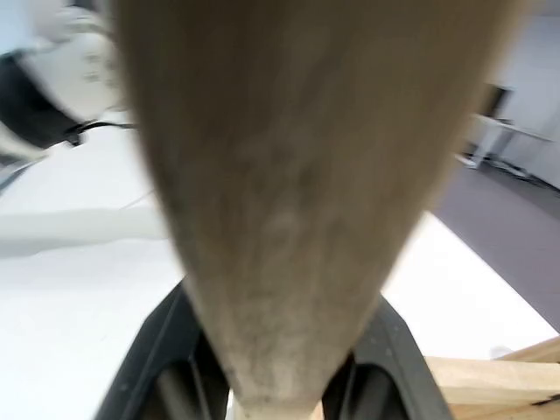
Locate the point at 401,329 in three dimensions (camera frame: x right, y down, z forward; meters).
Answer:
(0.029, 0.025, 0.064)

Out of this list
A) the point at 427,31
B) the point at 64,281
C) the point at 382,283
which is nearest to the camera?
the point at 427,31

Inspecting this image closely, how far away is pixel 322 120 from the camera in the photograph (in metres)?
0.035

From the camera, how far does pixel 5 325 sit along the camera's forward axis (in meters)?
0.192

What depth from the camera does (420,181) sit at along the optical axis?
0.040m

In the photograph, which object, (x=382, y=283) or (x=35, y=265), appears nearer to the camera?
(x=382, y=283)

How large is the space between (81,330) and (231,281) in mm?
222

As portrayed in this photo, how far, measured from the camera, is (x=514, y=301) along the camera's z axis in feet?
1.227

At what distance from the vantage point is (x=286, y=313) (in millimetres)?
55

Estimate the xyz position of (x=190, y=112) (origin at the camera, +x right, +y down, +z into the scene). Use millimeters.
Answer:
(-12, -15, 36)

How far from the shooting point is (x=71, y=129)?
23.2 cm

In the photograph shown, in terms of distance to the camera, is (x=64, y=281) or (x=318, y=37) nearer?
(x=318, y=37)

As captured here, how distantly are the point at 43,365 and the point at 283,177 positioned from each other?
9.41 inches

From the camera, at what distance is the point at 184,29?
0.031m

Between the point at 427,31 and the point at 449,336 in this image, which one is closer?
the point at 427,31

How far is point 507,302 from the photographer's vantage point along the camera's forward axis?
36.8 centimetres

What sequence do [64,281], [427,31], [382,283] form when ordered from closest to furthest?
[427,31], [382,283], [64,281]

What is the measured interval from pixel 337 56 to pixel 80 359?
0.246m

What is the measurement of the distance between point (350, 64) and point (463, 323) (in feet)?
1.235

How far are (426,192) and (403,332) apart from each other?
3.8 centimetres

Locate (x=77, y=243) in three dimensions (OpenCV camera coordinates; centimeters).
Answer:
(-20.3, 1.9, 26.7)

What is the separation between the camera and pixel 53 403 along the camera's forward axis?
6.53 inches
